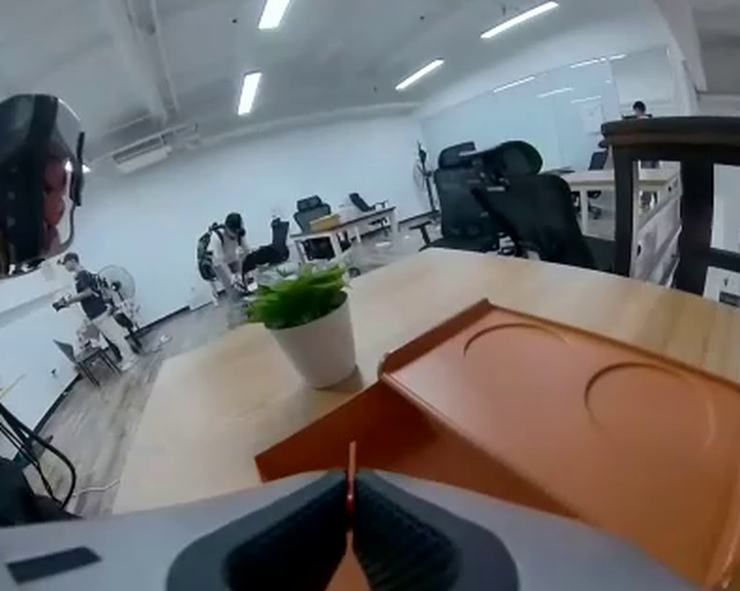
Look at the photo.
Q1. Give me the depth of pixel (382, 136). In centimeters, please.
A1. 552.8 centimeters

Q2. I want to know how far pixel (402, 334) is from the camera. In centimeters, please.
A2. 42.9 centimeters

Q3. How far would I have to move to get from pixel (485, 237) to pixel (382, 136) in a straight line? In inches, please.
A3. 175.1 inches

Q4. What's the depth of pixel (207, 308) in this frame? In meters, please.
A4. 4.288 meters

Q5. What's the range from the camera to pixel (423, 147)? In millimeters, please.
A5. 5914 millimeters

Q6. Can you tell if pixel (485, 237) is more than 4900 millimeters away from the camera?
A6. Nope

